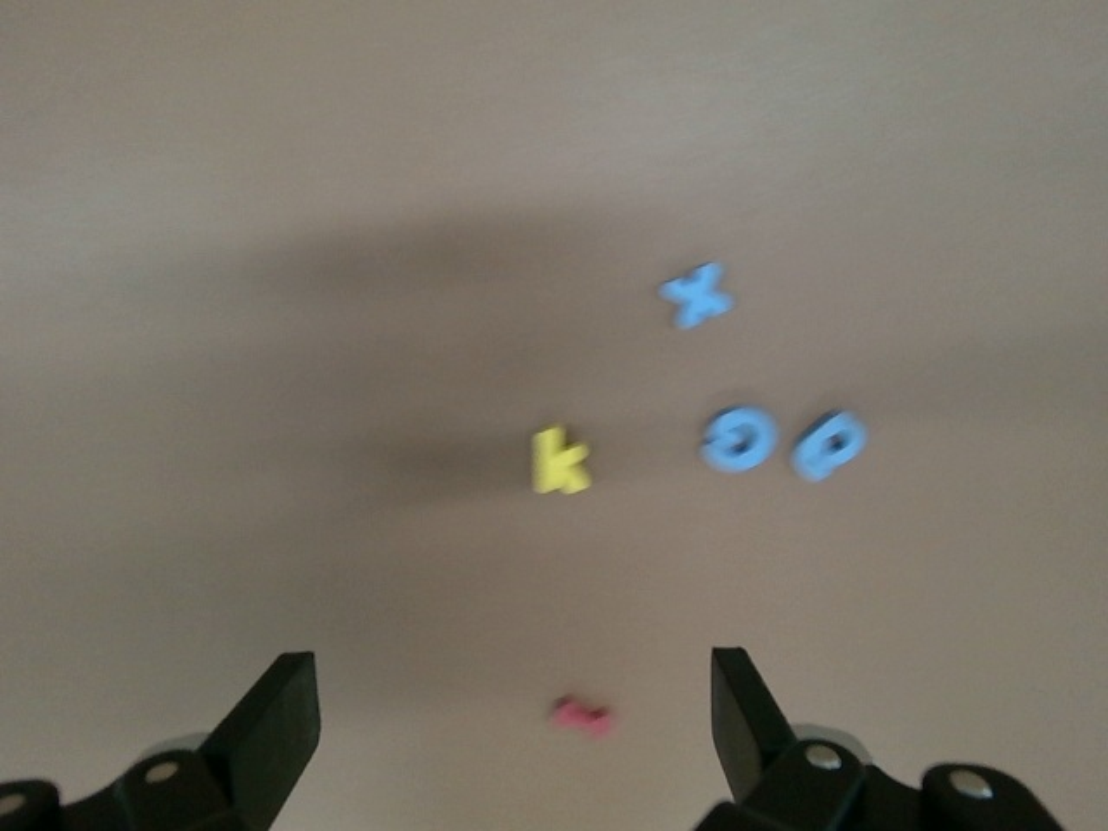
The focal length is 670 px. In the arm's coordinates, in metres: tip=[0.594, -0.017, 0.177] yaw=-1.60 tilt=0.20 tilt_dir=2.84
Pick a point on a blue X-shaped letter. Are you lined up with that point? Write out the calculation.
Blue X-shaped letter: at (695, 293)
Going straight down, the gripper lands at: (552, 428)
Error right in the image: about 0.066 m
Error up in the image: about 0.067 m
Image right, in the arm's axes = (cos(yaw), sin(yaw)) = (cos(-1.60), sin(-1.60)) = (-0.029, -1.000)
Image up, in the arm's axes = (-sin(yaw), cos(yaw)) = (1.000, -0.029)
Move = error right * image right + error up * image up = 0.066 * (-0.029, -1.000) + 0.067 * (1.000, -0.029) = (0.065, -0.068) m
Target = tip + move = (0.594, -0.017) + (0.065, -0.068) = (0.659, -0.085) m
Distance to move = sqrt(0.065^2 + (-0.068)^2) = 0.094 m
Lined up (within 0.02 m)? 0.094 >= 0.02, so no
